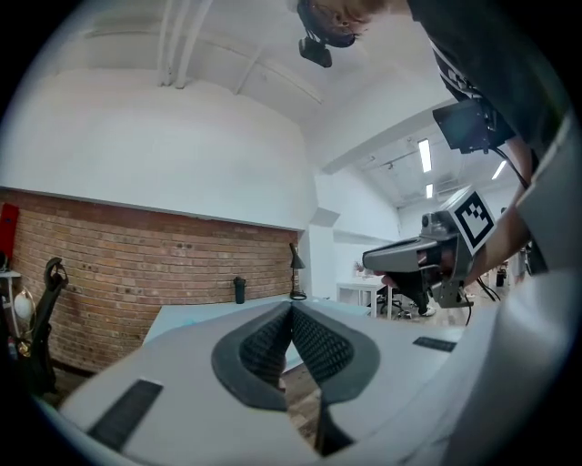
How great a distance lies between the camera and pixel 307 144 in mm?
1678

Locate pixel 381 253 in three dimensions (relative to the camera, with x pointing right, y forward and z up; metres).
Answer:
(0.103, 0.138, -0.026)

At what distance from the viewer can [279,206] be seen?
1.283 meters

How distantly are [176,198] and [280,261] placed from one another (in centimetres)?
102.4

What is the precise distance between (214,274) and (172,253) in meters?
0.344

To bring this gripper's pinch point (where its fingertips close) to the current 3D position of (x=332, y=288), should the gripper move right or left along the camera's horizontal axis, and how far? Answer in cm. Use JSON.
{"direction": "right", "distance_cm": 46.5}

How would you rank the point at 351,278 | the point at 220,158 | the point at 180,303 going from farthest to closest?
the point at 351,278 > the point at 220,158 > the point at 180,303

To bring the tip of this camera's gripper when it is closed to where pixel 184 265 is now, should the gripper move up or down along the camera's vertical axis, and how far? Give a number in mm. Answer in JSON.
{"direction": "down", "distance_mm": 194}

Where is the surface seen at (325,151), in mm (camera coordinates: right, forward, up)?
(402, 1427, 912)

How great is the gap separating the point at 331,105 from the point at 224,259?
2157 millimetres

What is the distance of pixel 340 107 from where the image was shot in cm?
124.5

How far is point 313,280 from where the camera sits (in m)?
1.296

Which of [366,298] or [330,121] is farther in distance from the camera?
[366,298]

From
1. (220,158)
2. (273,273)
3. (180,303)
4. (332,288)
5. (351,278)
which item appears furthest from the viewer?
(351,278)

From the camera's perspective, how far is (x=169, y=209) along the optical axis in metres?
0.724

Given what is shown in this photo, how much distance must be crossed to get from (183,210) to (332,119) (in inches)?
71.15

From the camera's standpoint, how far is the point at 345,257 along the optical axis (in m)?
2.064

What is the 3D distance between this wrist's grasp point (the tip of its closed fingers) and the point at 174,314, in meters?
0.949

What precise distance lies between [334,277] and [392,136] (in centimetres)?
154.5

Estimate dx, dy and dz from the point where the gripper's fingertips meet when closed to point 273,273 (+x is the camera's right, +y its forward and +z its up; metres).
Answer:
(-0.167, 1.155, -0.352)

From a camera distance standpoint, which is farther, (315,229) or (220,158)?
(315,229)

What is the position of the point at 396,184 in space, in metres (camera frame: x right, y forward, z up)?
(2.974, 3.158, 1.297)

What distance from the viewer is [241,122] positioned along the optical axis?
118.3 cm

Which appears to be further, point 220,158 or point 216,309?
point 220,158

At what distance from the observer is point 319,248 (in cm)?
143.3

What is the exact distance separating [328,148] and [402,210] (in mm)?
4688

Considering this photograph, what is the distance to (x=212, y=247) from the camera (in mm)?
981
